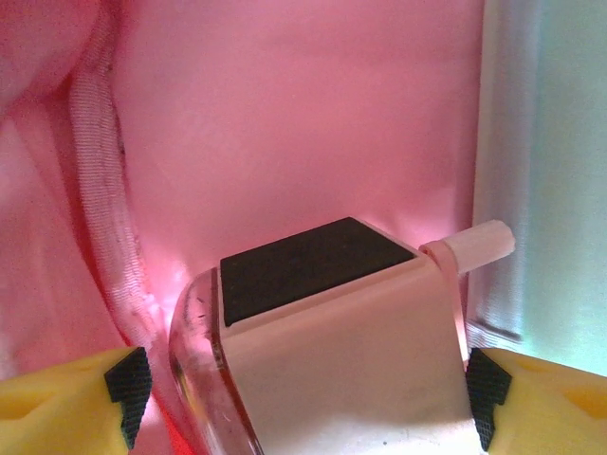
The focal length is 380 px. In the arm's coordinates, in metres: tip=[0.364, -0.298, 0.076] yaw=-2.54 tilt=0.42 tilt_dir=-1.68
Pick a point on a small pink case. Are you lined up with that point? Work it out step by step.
Small pink case: at (332, 322)
Where the gripper would land: (307, 366)
Error right in the image: about 0.003 m
Error up in the image: about 0.015 m
Image right, in the arm's axes = (cos(yaw), sin(yaw)) = (cos(-2.54), sin(-2.54)) = (-0.824, -0.566)
Image up, in the arm's axes = (-sin(yaw), cos(yaw)) = (0.566, -0.824)
Move = error right * image right + error up * image up = 0.003 * (-0.824, -0.566) + 0.015 * (0.566, -0.824) = (0.006, -0.014) m
New position = tip + move = (0.364, -0.298) + (0.006, -0.014) = (0.370, -0.312) m
Distance to move = sqrt(0.006^2 + (-0.014)^2) = 0.015 m
Lined up (within 0.02 m)? 0.015 < 0.02, so yes
